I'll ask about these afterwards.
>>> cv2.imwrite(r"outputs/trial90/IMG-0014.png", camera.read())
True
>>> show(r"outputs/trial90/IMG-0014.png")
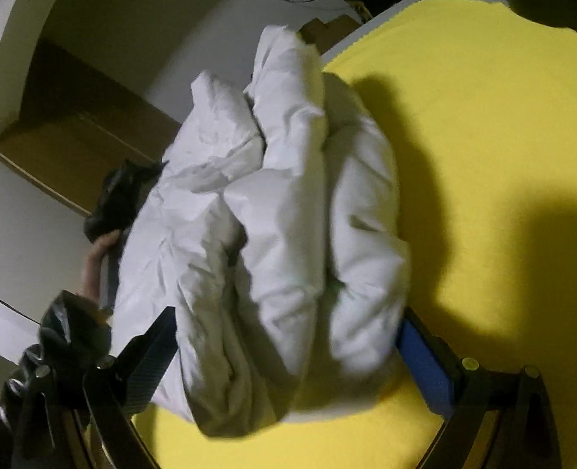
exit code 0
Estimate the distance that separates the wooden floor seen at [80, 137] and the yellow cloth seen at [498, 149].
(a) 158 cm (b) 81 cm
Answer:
(a)
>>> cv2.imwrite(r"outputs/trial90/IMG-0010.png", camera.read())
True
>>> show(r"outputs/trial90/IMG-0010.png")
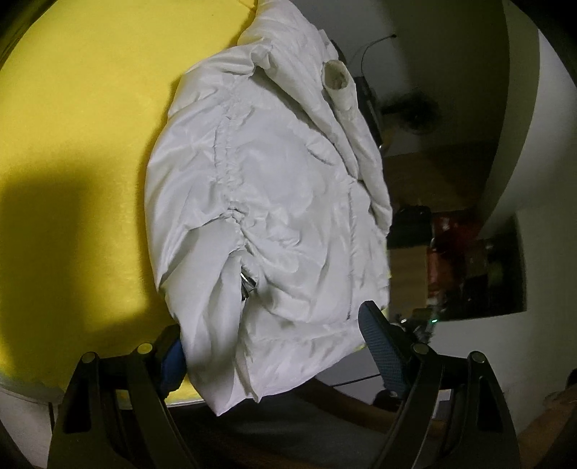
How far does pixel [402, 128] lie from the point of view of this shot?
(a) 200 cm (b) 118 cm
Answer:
(a)
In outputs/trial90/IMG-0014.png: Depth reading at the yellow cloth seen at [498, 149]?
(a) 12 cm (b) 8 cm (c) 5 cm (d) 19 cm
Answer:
(a)
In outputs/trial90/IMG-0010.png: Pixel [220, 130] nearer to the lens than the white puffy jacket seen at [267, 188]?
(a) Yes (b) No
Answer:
(a)
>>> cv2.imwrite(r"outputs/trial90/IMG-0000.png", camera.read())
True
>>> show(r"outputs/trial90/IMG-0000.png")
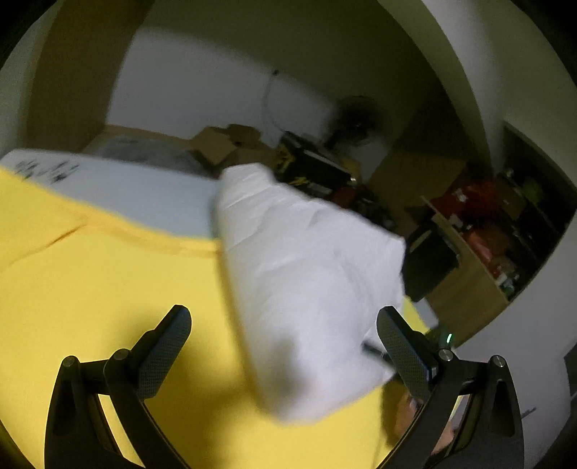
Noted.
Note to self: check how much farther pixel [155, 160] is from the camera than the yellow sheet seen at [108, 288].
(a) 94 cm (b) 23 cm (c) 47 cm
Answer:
(a)
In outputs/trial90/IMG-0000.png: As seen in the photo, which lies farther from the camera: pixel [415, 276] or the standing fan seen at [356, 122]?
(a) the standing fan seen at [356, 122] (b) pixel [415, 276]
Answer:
(a)
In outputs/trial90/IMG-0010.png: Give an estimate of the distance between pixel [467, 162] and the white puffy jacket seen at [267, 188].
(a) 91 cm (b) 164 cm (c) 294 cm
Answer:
(c)
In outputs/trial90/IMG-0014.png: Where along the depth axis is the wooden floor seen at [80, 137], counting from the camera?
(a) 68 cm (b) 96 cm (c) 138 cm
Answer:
(b)
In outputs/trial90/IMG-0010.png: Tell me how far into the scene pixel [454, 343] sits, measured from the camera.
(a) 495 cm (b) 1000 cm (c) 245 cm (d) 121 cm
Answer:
(d)
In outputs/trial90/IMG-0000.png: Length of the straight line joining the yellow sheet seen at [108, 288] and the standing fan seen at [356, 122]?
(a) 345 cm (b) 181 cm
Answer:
(b)
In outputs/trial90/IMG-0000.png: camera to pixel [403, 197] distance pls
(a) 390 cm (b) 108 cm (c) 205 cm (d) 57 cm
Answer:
(c)
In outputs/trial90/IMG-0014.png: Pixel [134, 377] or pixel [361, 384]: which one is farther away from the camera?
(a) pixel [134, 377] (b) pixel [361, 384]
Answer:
(b)
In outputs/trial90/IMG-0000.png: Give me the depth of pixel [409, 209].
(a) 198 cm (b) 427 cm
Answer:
(a)
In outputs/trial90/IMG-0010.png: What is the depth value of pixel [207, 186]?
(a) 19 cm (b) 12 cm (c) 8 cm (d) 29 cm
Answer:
(b)
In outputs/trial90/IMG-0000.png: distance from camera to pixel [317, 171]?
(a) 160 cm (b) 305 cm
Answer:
(a)
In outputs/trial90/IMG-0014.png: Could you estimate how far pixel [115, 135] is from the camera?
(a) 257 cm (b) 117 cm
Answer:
(b)
